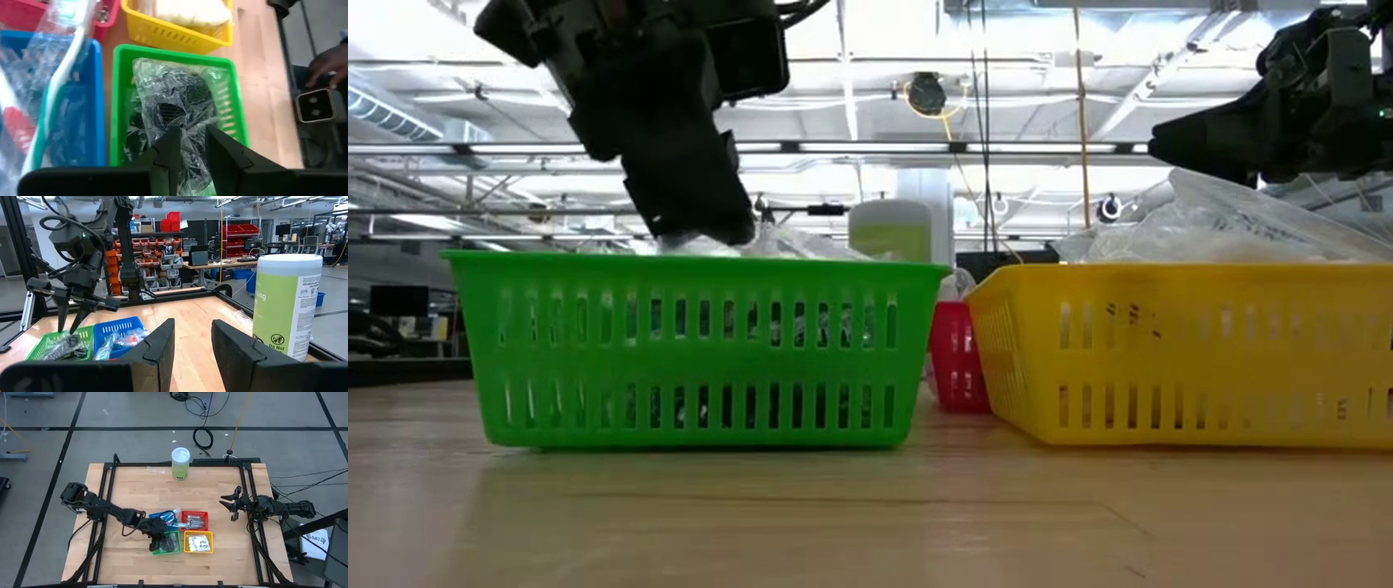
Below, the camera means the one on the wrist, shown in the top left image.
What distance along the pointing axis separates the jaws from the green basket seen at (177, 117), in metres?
0.041 metres
